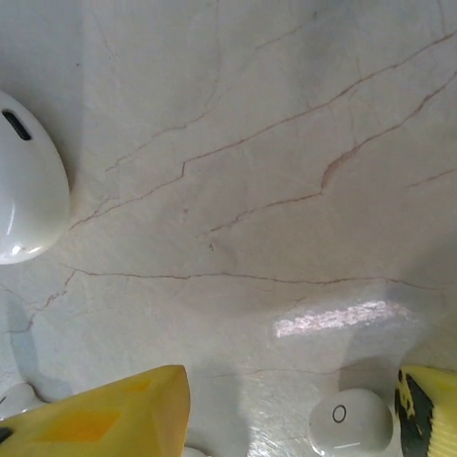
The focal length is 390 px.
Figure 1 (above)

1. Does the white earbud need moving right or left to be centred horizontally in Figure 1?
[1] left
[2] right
[1] left
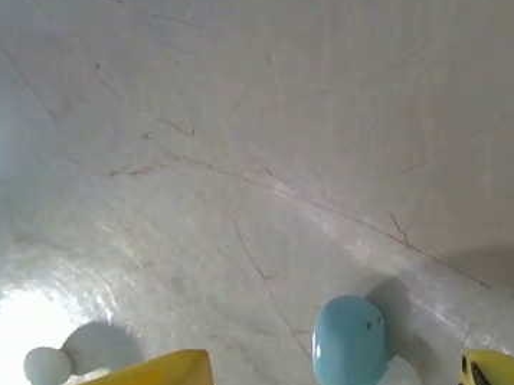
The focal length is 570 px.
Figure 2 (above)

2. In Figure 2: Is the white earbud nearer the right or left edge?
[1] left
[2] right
[1] left
